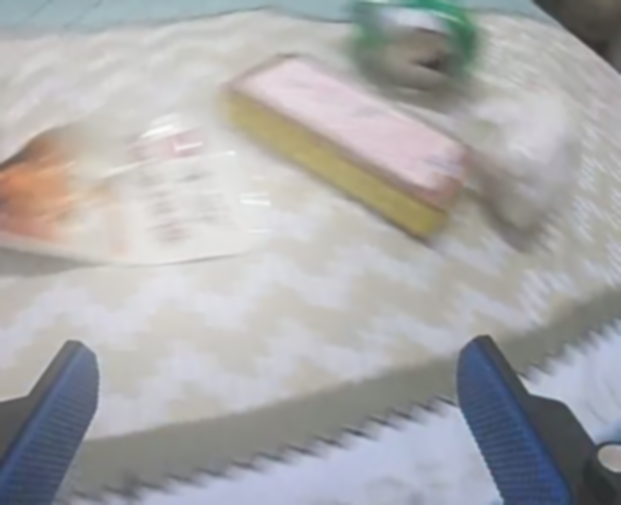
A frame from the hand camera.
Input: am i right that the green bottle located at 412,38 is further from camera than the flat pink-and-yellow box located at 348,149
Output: Yes
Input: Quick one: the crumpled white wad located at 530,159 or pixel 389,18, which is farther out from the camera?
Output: Pixel 389,18
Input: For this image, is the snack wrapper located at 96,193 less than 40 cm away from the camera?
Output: Yes
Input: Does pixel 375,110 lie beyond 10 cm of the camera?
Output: Yes
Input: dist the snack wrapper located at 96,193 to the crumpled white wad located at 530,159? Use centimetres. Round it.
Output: About 19 cm
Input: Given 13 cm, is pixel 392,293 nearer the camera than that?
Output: No
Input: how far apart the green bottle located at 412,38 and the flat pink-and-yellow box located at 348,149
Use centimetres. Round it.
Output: About 11 cm
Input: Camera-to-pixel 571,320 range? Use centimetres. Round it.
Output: About 24 cm
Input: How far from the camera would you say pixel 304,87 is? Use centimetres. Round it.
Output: About 27 cm
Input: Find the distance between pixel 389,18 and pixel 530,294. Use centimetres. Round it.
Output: About 18 cm
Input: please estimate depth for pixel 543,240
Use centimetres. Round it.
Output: About 27 cm
